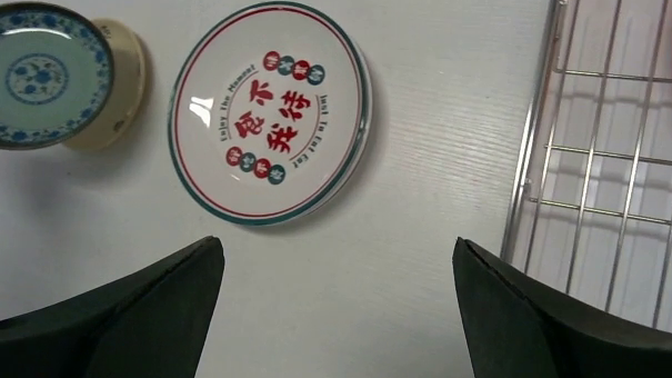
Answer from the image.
### closer to the fingertips — the cream plate at pixel (270, 111) or the teal plate at pixel (56, 56)?
the cream plate

### In the photo, is the teal plate at pixel (56, 56) further right or further left than the dish rack at pixel (608, 225)?
left

### Would going 40 millimeters forward leave the gripper's fingertips short of the dish rack at pixel (608, 225)?
yes

### Compared with the dish rack at pixel (608, 225), is the cream plate at pixel (270, 111) down or up in the picture?
up

